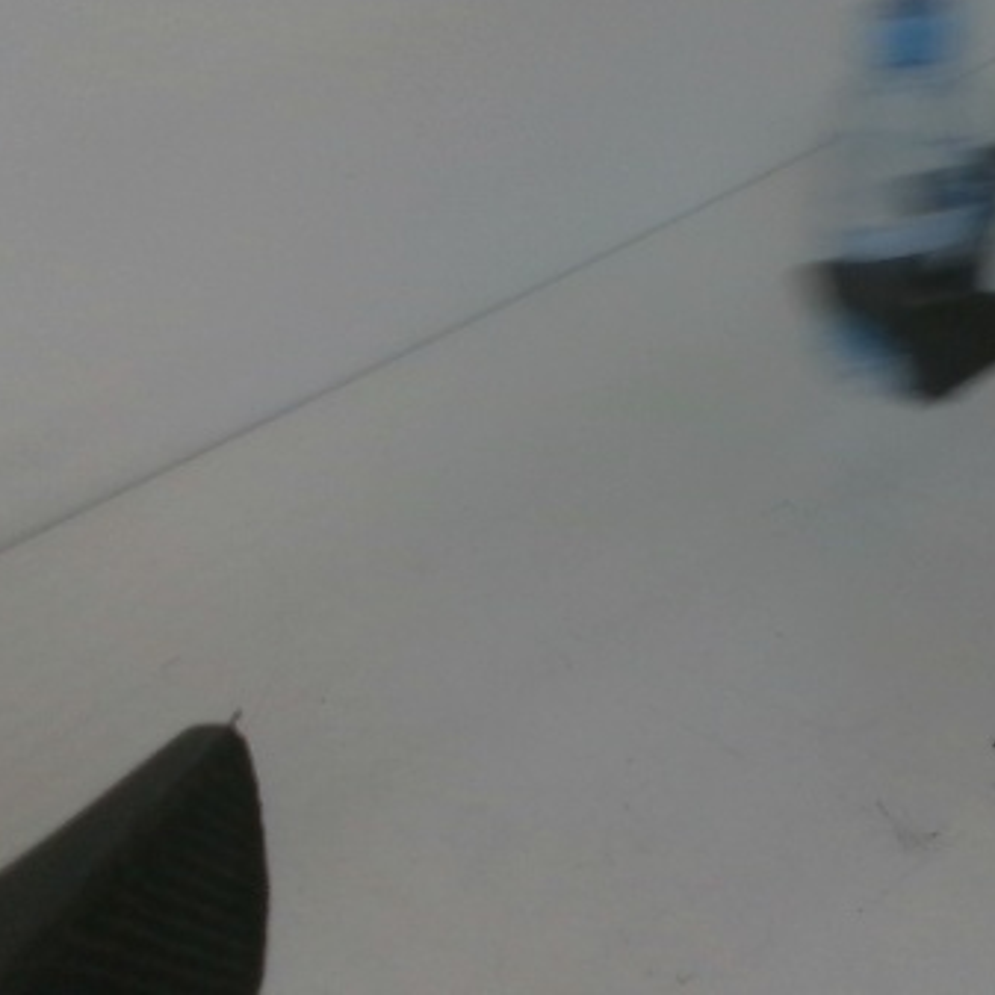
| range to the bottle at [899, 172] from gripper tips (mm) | 400 |
